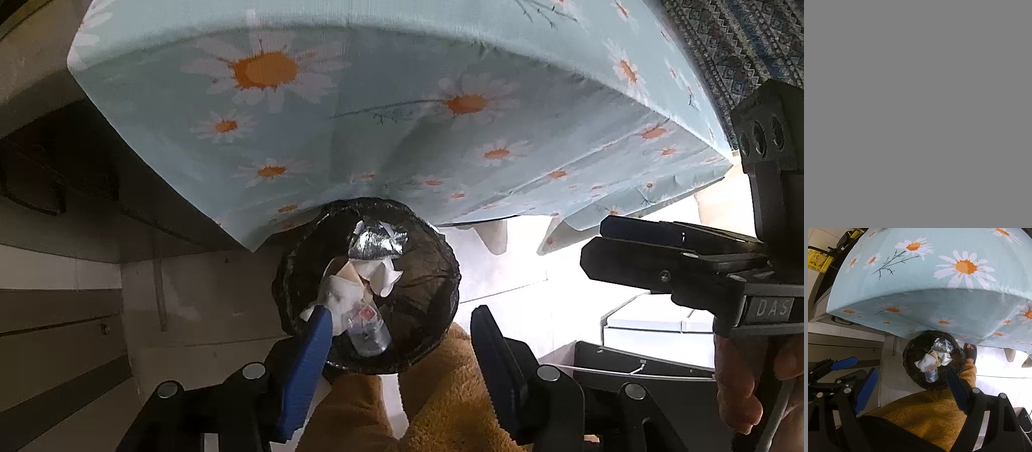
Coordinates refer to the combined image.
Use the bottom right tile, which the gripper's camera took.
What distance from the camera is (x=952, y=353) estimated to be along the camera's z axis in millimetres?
451

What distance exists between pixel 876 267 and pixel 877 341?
1036 mm

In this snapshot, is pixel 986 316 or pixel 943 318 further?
pixel 943 318

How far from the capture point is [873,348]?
1019 mm

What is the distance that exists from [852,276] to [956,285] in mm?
182

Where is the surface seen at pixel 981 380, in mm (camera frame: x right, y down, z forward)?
(553, 349, 778)

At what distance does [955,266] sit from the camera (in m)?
0.075

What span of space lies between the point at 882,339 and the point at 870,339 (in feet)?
0.619

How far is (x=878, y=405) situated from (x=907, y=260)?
1531 mm

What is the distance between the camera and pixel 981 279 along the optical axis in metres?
0.066

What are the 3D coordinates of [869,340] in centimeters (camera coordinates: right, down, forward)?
(-49.4, 0.6, 96.5)

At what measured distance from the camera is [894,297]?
0.366 feet

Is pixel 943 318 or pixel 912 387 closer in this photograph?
pixel 943 318

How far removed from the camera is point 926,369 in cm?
46.5

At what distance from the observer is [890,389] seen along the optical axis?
3.580 feet

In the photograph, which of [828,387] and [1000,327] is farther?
[1000,327]

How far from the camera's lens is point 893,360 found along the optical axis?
1097mm
